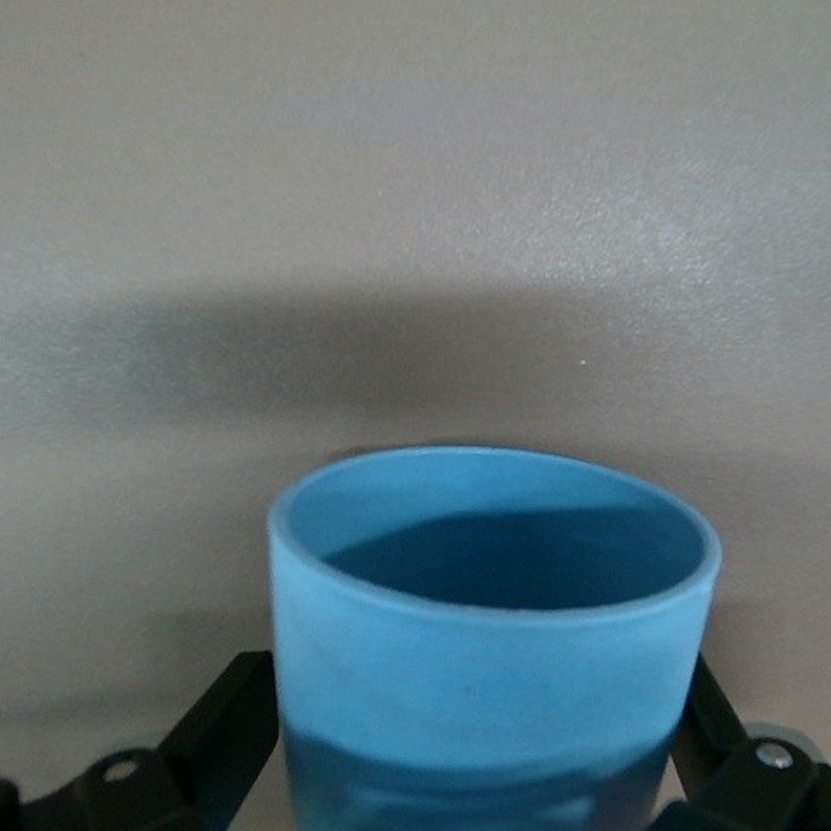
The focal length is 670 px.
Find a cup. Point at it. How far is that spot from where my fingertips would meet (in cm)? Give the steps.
Where the fingertips would meet: pixel (470, 662), depth ≈ 16.4 cm
Cup: pixel (497, 696), depth ≈ 9.6 cm
Ahead = object depth - fingertip depth = 9.6 - 16.4 = -6.8 cm
Right of the fingertips ≈ 0.8 cm
Down from the fingertips ≈ -2.0 cm
Total distance = √(ahead² + right² + down²) = √((-6.8)² + 0.8² + (-2.0)²) = 7.1 cm
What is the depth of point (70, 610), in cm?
16.3
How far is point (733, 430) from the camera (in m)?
0.159
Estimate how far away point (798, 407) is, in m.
0.158
